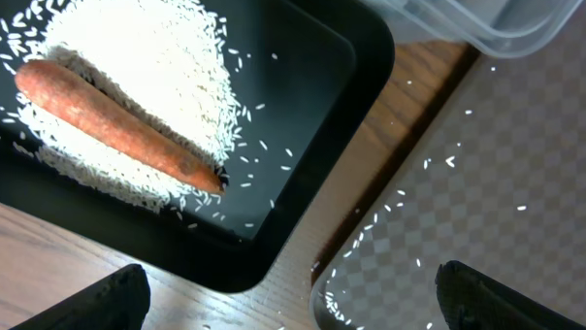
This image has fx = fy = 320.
Is pixel (x=584, y=219) more in the foreground than pixel (x=553, y=68)? (yes/no) -> no
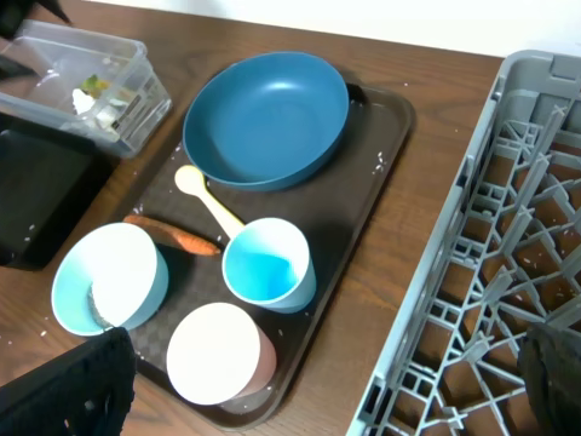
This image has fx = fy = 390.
Is pixel (x=314, y=402) more in the foreground than pixel (x=7, y=103)? (yes/no) -> yes
